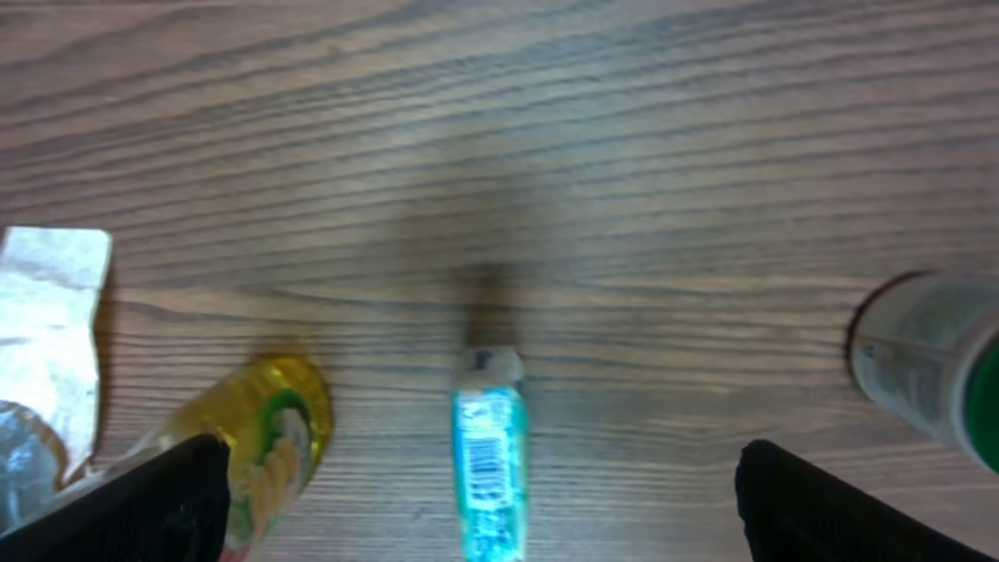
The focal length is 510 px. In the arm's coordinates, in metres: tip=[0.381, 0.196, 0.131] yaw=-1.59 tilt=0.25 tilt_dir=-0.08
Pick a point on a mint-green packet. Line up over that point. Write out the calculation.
Mint-green packet: at (487, 400)
Spot straight below the gripper: (492, 303)
Gap right in the image ≈ -0.002 m
Gap up in the image ≈ -0.024 m
Image right, in the arm's axes = (cos(yaw), sin(yaw)) = (cos(-1.59), sin(-1.59)) = (-0.019, -1.000)
Image up, in the arm's axes = (-sin(yaw), cos(yaw)) = (1.000, -0.019)
Move = gap right · image right + gap up · image up = -0.002 · (-0.019, -1.000) + (-0.024) · (1.000, -0.019) = (-0.024, 0.002) m
New position = tip + move = (0.381, 0.196) + (-0.024, 0.002) = (0.357, 0.198) m
Distance to move = √((-0.024)² + 0.002²) = 0.024 m
Already lined up (within 0.02 m)? 0.024 ≥ 0.02, so no
